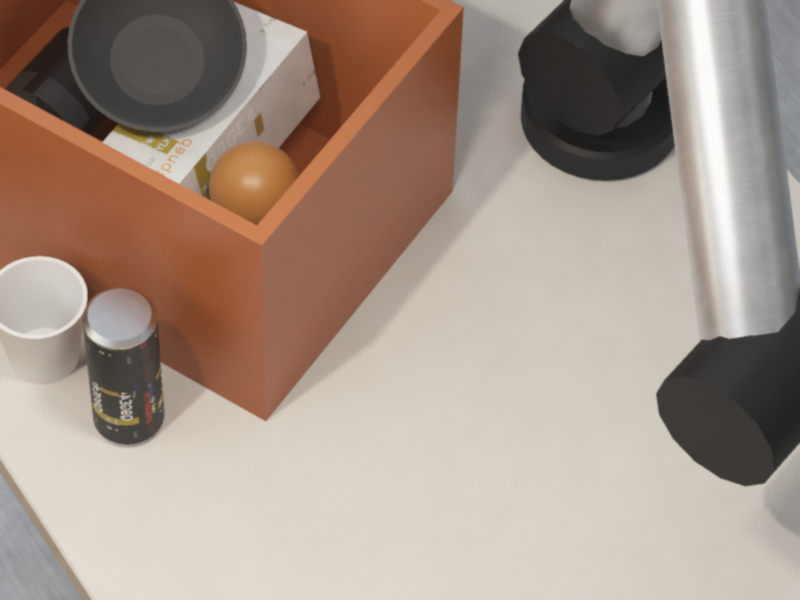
What's the distance from my viewpoint to the bowl located at [157, 59]? Reply in plain English.
=> It's 2.23 m away.
Estimate the distance between the camera and pixel [125, 345]. Reply in plain English.
=> 2.13 m from the camera.
What depth would a depth sensor at the camera report for the cup located at [41, 318]? Reply in plain English.
=> It's roughly 2.28 m from the lens.
Please tell me the depth of pixel [46, 59] as seen from the camera. Reply in plain English.
=> Maybe 2.35 m.
i need the depth for the can located at [124, 365]
Reply in plain English.
=> I'd say 2.15 m.
